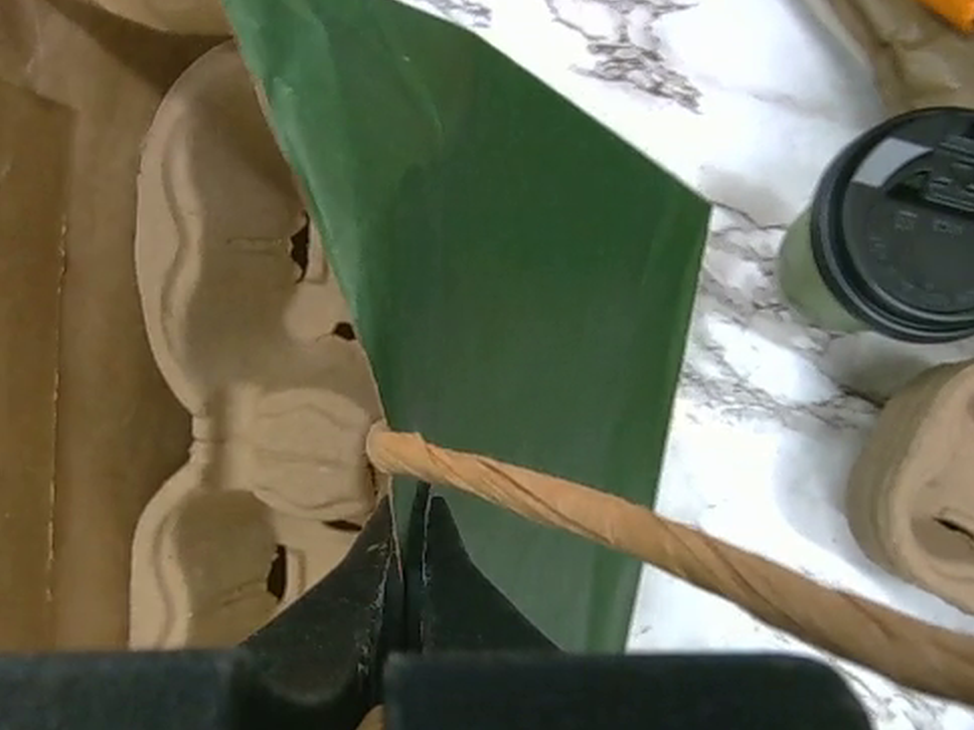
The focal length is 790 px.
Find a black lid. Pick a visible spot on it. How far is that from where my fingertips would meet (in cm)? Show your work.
Where the fingertips would meet: at (415, 508), depth ≈ 14.9 cm
Black lid: at (936, 220), depth ≈ 29.3 cm
Forward = object depth − fingertip depth = 29.3 − 14.9 = 14.4 cm
Right of the fingertips ≈ 18.9 cm
Down from the fingertips ≈ -8.9 cm
Straight-line distance = √(forward² + right² + down²) = √(14.4² + 18.9² + (-8.9)²) = 25.4 cm
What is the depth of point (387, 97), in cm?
13.0
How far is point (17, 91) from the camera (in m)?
0.172
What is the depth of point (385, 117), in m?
0.129
